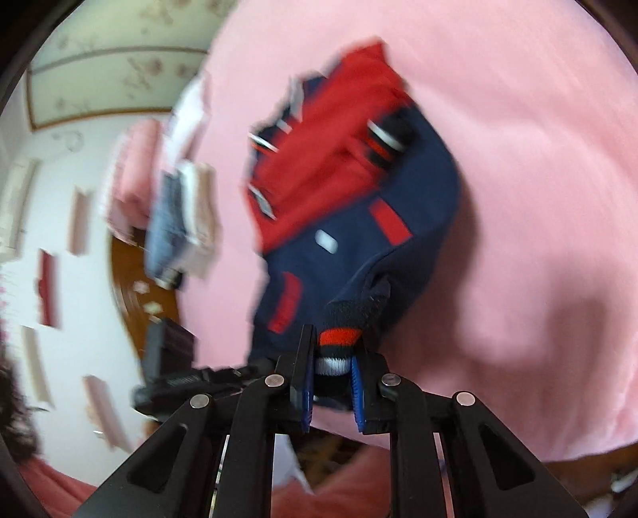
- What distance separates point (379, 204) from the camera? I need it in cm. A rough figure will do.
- 17 centimetres.
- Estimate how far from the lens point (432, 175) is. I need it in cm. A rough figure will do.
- 14 centimetres.
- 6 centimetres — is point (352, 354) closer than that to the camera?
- Nope.
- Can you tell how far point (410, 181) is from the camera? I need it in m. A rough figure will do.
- 0.15 metres.
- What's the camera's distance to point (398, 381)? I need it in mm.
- 72 millimetres.
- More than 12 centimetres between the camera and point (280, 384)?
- Nope.
